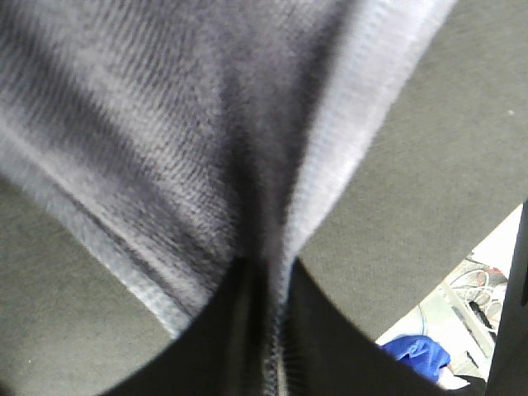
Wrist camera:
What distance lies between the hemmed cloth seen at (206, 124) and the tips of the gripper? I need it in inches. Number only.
2.0

